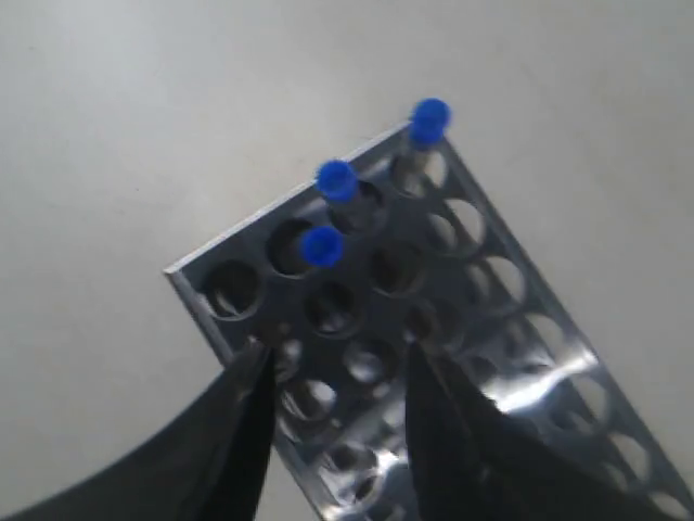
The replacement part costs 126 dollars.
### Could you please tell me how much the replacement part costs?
The replacement part costs 126 dollars.

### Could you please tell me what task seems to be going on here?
Placing or removing capped tubes

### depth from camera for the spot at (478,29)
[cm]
Approximately 28.6 centimetres

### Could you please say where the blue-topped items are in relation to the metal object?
In the metal rack

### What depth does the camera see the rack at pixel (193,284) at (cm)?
Approximately 18.1 centimetres

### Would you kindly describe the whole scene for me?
A shiny metal rack with rows of round holes sits at an angle on a plain, pale surface. Three items with blue tops are near its far end, and most of the holes are empty. Two dark gripper fingers reach in from the bottom of the view.

